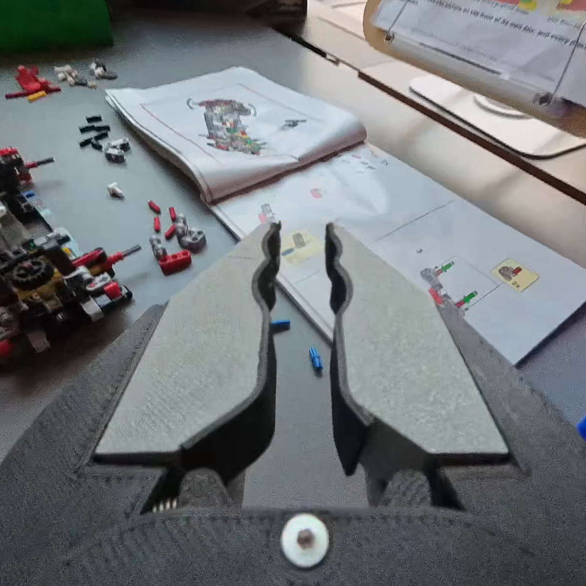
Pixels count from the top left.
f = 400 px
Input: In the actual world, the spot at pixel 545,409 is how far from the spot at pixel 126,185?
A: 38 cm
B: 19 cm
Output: A: 38 cm
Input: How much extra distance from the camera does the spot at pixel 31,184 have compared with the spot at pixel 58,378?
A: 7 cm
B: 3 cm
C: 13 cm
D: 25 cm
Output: C: 13 cm
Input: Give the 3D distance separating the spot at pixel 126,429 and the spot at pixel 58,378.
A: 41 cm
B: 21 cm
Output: B: 21 cm
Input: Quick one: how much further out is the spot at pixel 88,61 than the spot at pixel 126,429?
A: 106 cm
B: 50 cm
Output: B: 50 cm
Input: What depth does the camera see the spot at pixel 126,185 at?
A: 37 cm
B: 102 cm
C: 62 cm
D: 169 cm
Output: A: 37 cm
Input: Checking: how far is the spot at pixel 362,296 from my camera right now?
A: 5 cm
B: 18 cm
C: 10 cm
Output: C: 10 cm
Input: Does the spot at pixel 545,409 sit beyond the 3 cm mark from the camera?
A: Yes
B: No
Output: A: Yes
